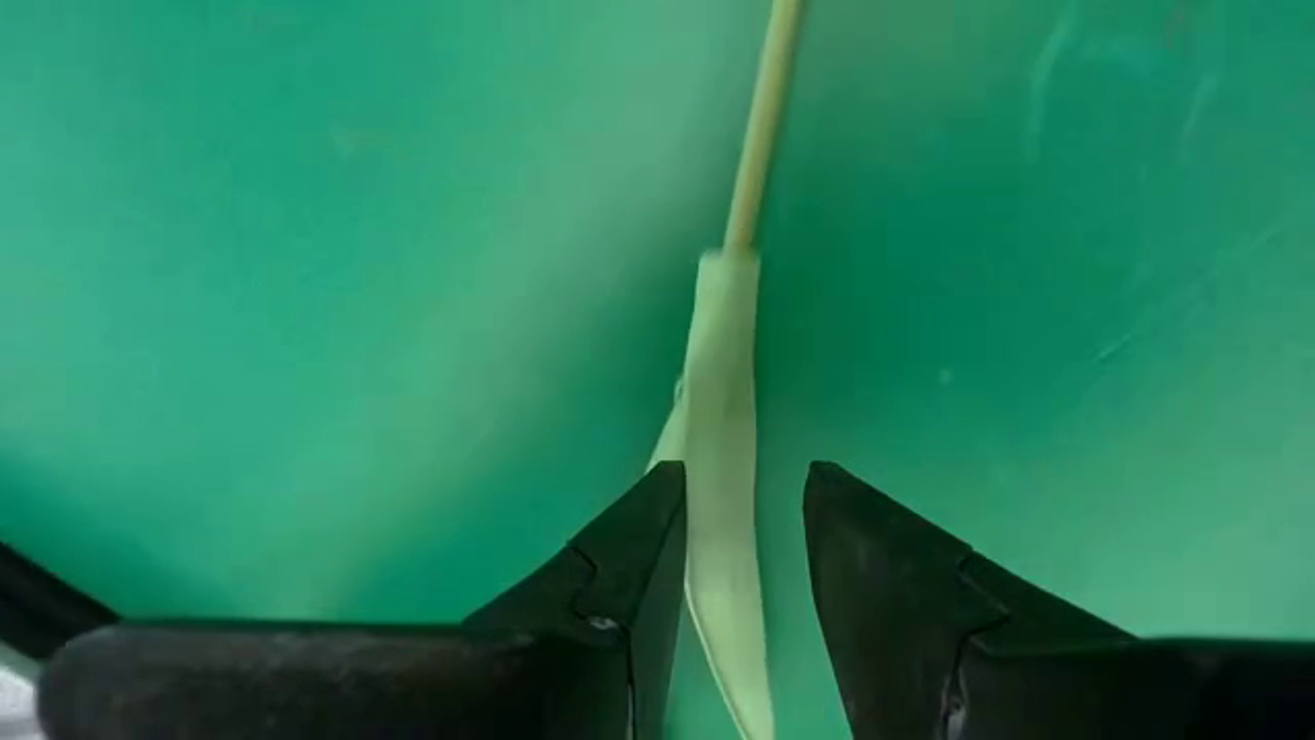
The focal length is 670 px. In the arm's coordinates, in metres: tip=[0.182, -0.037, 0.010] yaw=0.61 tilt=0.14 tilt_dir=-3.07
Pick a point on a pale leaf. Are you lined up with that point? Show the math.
Pale leaf: at (720, 473)
Going straight down, the gripper lands at: (729, 447)
Error right in the picture ≈ -0.002 m
Error up in the picture ≈ -0.005 m
Picture right, in the arm's axes = (cos(yaw), sin(yaw)) = (cos(0.61), sin(0.61)) = (0.820, 0.573)
Picture up, in the arm's axes = (-sin(yaw), cos(yaw)) = (-0.573, 0.820)
Move = error right * picture right + error up * picture up = -0.002 * (0.820, 0.573) + (-0.005) * (-0.573, 0.820) = (0.001, -0.005) m
Goal = tip + move = (0.182, -0.037) + (0.001, -0.005) = (0.183, -0.042) m
Length of the move = sqrt(0.001^2 + (-0.005)^2) = 0.005 m
Lined up (within 0.02 m)? 0.005 < 0.02, so yes
